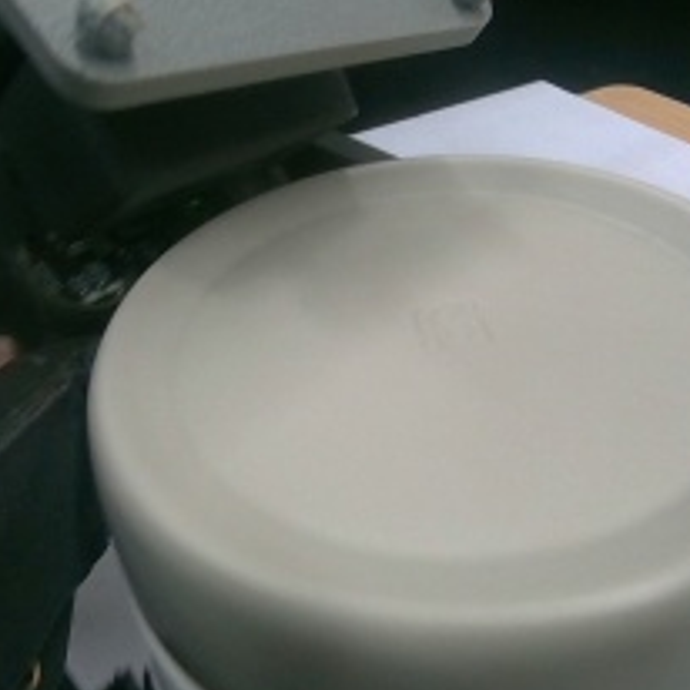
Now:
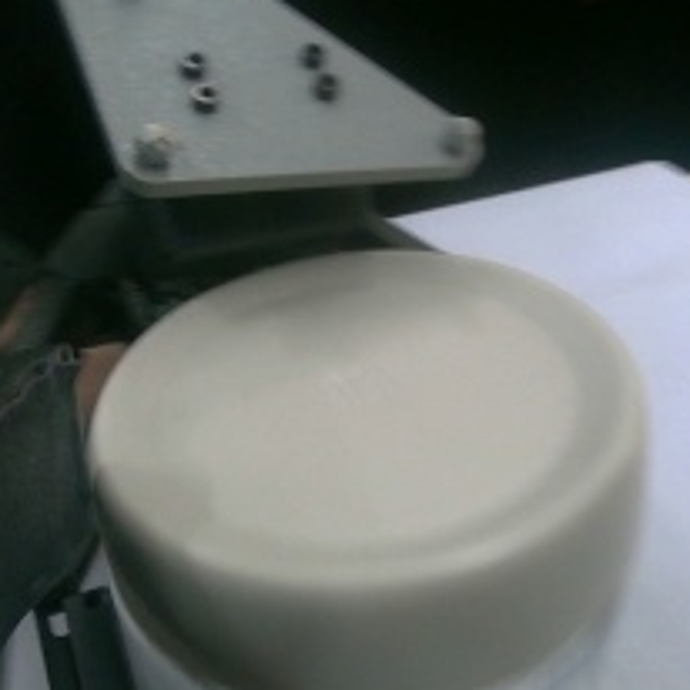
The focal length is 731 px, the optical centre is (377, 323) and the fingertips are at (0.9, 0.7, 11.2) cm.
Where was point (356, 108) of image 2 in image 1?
out of view
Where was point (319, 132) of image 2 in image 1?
out of view
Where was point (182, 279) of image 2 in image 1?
[94, 239]
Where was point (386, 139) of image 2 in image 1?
out of view
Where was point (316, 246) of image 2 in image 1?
[267, 175]
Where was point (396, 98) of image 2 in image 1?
out of view
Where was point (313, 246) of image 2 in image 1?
[264, 175]
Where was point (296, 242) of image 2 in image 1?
[253, 168]
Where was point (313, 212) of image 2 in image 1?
[281, 118]
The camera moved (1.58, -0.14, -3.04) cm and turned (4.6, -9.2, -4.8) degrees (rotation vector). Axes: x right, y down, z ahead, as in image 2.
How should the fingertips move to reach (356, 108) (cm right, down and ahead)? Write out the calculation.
Match in image 1: out of view, so can't triangulate
Depth by eye ≈ 12.6 cm
Right of the camera = (x - centre x) × depth / focal length = (356 - 377) × 12.6 / 731 = -0.4 cm
Down from the camera = (y - centre y) × depth / focal length = (108 - 323) × 12.6 / 731 = -3.7 cm
From the fingertips = (right, down, depth) - fingertips = (-0.4, -3.7, 12.6) - (0.9, 0.7, 11.2) = (-1.3, -4.4, 1.4) cm
Between the fingers? no
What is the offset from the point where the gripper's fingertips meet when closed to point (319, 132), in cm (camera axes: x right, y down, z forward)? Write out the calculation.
Match in image 1: out of view, so can't triangulate
Depth by eye ≈ 12.2 cm
Right of the camera = (x - centre x) × depth / focal length = (319 - 377) × 12.2 / 731 = -1.0 cm
Down from the camera = (y - centre y) × depth / focal length = (132 - 323) × 12.2 / 731 = -3.2 cm
From the fingertips = (right, down, depth) - fingertips = (-1.0, -3.2, 12.2) - (0.9, 0.7, 11.2) = (-1.9, -3.9, 1.0) cm
Between the fingers? no
